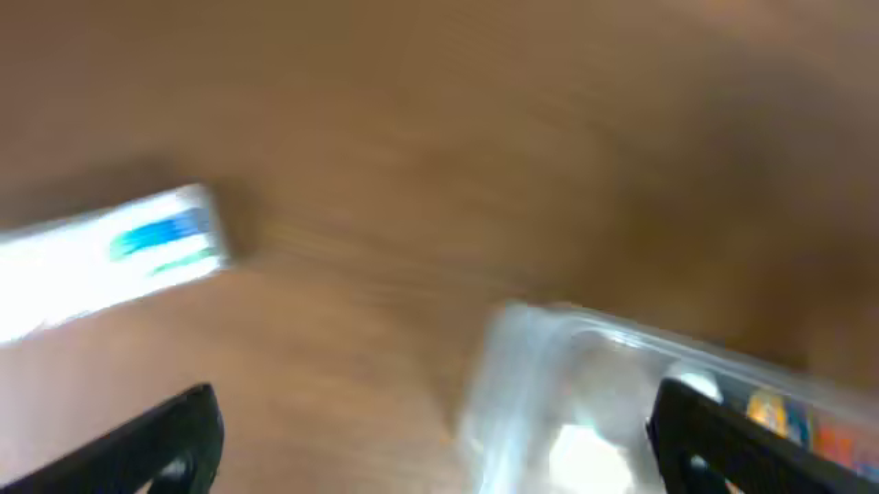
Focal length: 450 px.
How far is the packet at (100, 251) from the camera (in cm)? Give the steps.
True size: about 5.0 cm
Edges: (89, 213), (116, 303)
Size in the image = sqrt((116 - 89)^2 + (303 - 213)^2) = 94 px
Distance from the camera = focal length * true size / size in the image = 450 * 5.0 / 94 = 23.9 cm
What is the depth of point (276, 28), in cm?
27.3
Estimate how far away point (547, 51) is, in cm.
31.0
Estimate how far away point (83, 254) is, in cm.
22.5
